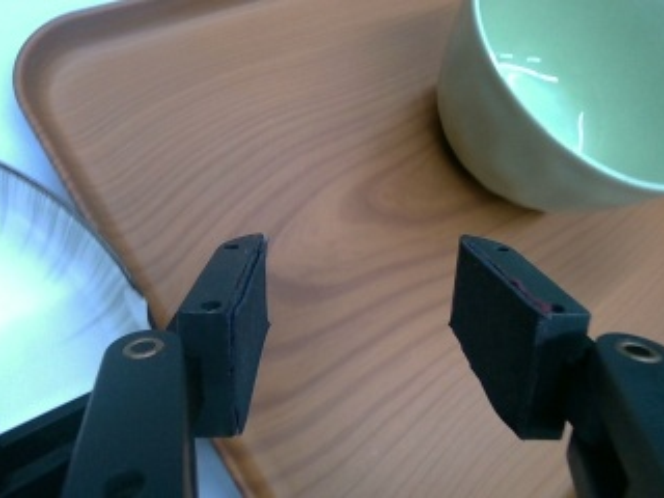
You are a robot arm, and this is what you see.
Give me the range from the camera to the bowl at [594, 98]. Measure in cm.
23.2 cm
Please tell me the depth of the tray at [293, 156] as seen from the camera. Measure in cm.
19.0 cm
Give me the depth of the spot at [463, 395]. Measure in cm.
18.1 cm
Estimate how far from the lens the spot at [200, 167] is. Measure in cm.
17.6 cm
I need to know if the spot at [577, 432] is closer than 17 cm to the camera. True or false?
true
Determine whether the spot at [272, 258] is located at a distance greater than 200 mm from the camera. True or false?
false
